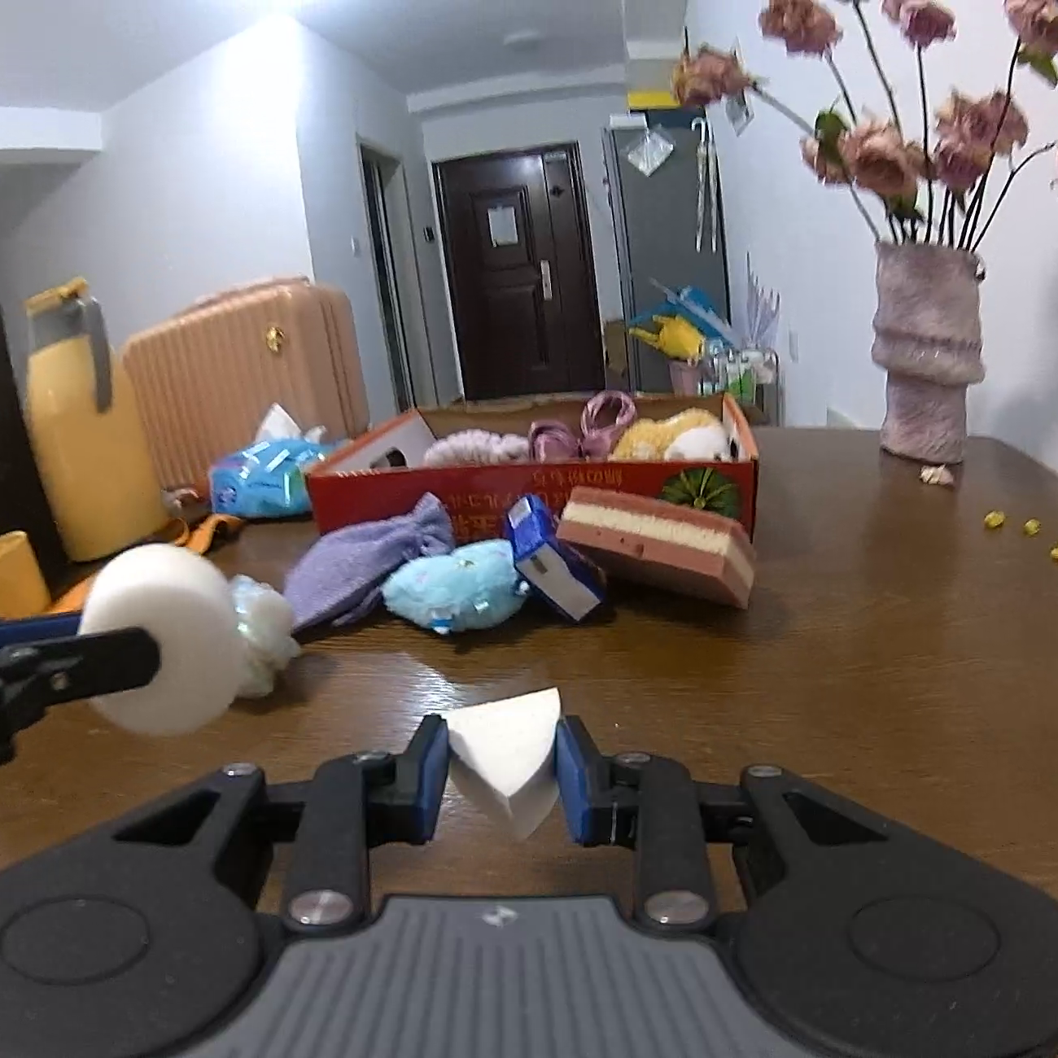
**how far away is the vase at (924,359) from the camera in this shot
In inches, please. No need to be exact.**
18

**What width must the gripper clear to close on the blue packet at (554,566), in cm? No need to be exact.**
3

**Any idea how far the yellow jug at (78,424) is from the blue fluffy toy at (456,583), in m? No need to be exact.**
0.48

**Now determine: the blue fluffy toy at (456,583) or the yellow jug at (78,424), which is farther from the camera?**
yellow jug

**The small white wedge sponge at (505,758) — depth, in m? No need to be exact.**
0.13

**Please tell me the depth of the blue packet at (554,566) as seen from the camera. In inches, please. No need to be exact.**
12

